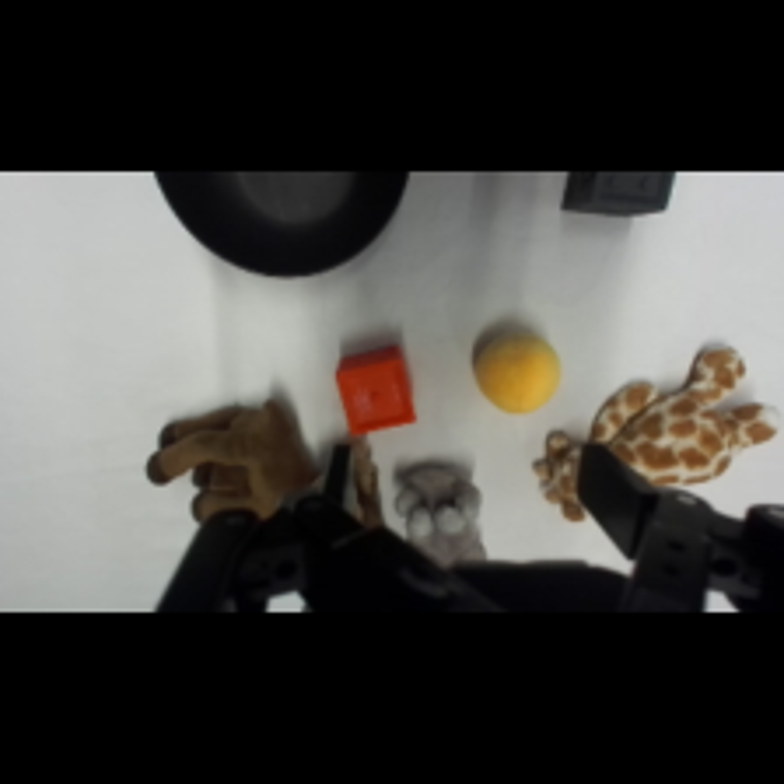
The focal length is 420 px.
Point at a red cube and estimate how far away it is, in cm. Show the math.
Position in the image: (376, 386)
Edge pixels: (340, 398), (408, 381)
Size in the image = √((408 − 340)² + (398 − 381)²) = 70 px
True size ≈ 5.7 cm
Depth = focal length × true size / size in the image = 420 × 5.7 / 70 = 34.2 cm
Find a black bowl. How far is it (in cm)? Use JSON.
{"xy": [281, 218], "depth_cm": 35.2}
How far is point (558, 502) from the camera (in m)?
0.42
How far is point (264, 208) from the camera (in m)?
0.35
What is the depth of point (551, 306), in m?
0.38
